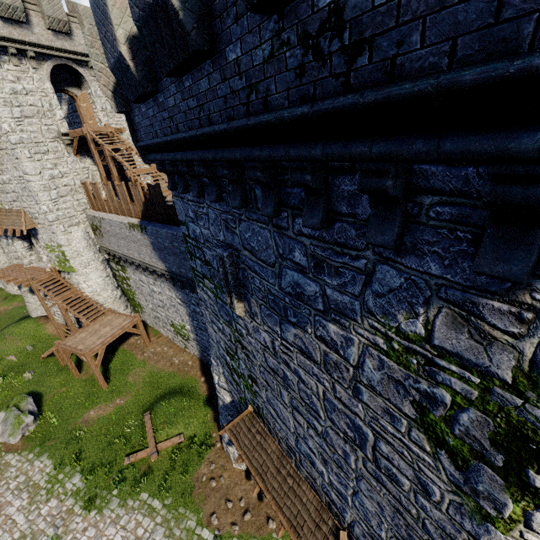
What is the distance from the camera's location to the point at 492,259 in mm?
2016

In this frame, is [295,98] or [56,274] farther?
[56,274]

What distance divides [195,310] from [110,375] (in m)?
8.70

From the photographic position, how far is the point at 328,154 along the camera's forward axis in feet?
8.53

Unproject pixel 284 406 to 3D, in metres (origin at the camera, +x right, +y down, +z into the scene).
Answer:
(0.38, 3.51, 6.96)

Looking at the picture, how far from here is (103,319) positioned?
20156mm

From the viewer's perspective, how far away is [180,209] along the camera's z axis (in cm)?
850

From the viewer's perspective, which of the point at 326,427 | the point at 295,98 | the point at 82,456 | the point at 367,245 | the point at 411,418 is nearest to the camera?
the point at 295,98

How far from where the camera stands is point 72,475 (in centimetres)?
1361

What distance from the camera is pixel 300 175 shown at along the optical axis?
3.10m

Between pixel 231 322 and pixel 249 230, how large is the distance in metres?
3.80

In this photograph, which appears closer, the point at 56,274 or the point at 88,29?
the point at 88,29

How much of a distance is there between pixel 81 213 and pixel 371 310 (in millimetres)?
23624

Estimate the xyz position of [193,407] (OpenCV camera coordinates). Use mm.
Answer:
(-4578, 8220, 16188)

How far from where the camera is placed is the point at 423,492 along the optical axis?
3.77 meters

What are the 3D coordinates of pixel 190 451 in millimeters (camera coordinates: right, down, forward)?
(-4155, 9475, 14070)

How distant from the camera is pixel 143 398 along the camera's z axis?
57.1 feet

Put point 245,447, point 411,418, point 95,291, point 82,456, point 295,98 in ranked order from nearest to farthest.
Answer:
point 295,98 < point 411,418 < point 245,447 < point 82,456 < point 95,291

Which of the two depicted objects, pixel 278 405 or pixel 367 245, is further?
pixel 278 405

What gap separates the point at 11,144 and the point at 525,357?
2479cm

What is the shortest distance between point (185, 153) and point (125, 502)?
1550 cm

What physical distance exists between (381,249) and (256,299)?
359cm

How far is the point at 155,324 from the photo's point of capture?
73.5 ft
